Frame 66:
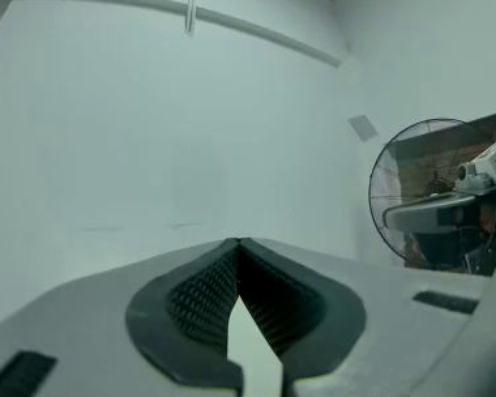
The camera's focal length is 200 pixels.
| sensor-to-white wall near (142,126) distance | 70.9 cm |
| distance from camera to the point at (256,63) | 96.8 cm |
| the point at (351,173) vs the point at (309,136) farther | The point at (351,173) |
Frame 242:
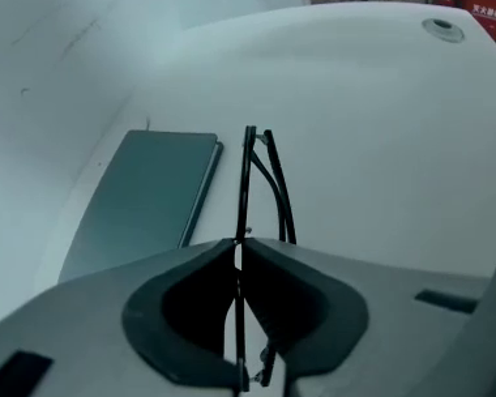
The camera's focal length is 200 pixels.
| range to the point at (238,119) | 19.6 cm |
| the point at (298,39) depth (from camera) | 21.2 cm |
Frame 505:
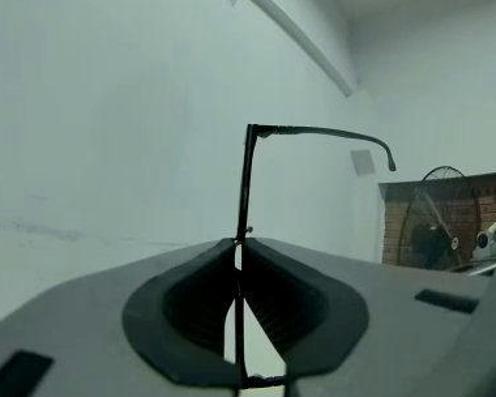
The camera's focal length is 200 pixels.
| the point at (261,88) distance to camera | 70.8 cm |
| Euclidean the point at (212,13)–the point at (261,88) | 35.6 cm |
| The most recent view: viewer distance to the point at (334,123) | 122.1 cm |
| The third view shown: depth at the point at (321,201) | 107.7 cm |
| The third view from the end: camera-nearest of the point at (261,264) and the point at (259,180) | The point at (261,264) |
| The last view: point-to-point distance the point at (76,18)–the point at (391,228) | 216.0 cm |
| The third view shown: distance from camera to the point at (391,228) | 150.8 cm |
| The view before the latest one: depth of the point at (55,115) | 19.3 cm |
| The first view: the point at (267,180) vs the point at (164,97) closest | The point at (164,97) |
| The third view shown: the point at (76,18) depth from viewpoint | 24.5 cm |
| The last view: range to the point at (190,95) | 50.5 cm |
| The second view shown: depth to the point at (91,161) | 24.9 cm |
